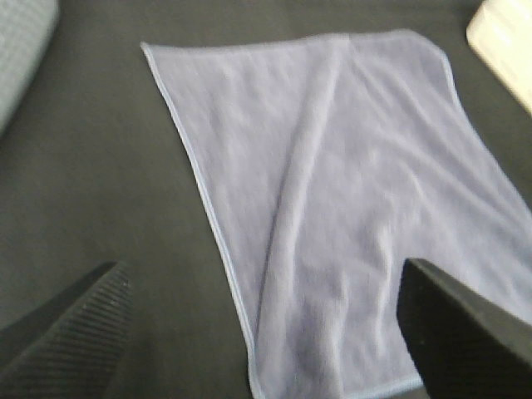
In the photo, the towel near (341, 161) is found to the right of the gripper.
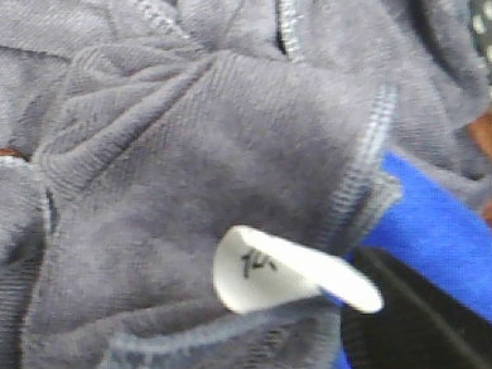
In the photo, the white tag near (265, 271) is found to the right of the gripper.
